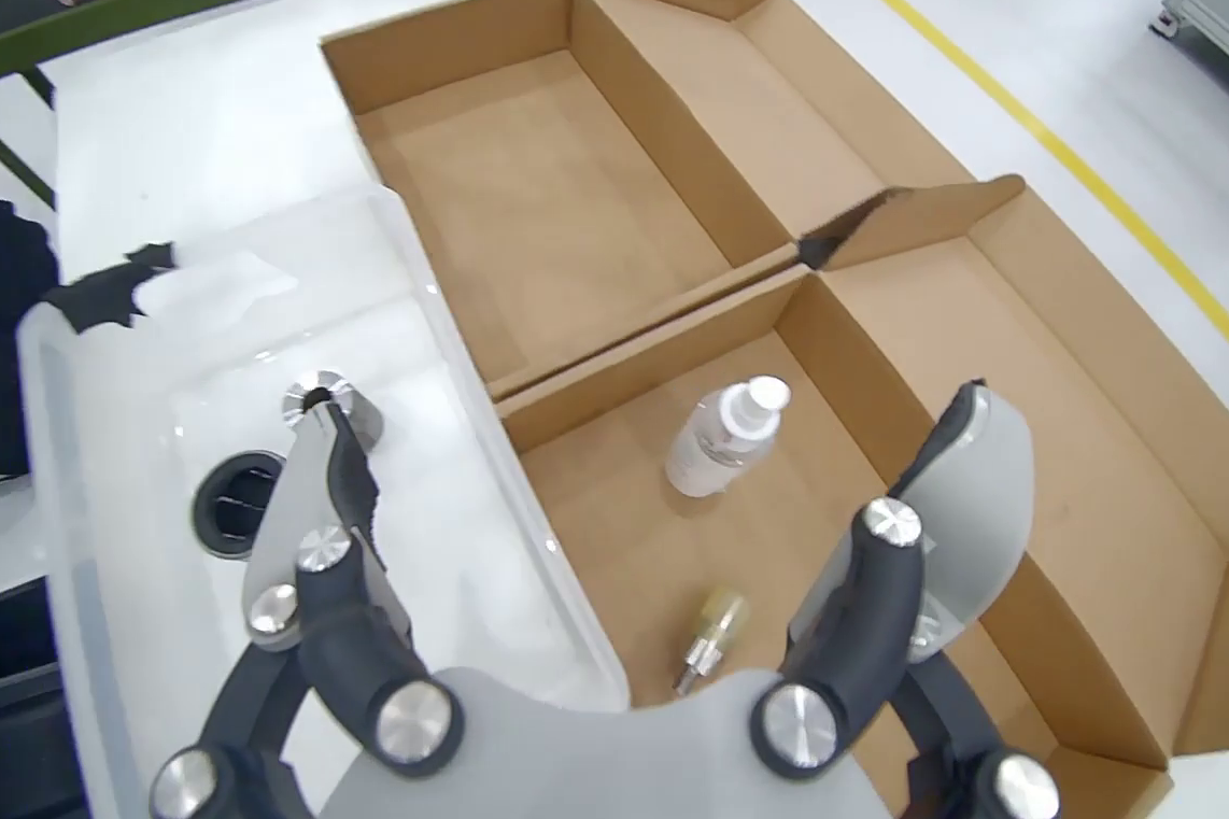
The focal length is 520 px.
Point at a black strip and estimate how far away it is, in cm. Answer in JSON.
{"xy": [122, 295], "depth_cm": 25.1}
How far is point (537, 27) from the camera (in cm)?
43.5
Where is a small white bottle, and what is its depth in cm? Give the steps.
Location: (724, 437)
Opposite edges: (698, 404), (756, 462)
Span in the image = sqrt((756 - 698)**2 + (462 - 404)**2) = 82 px
Actual span ~ 3.8 cm
Distance from the camera = focal length * actual span / span in the image = 520 * 3.8 / 82 = 24.1 cm
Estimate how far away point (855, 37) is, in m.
1.484
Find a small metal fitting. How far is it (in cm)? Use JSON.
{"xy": [709, 635], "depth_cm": 27.2}
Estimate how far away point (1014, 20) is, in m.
1.636
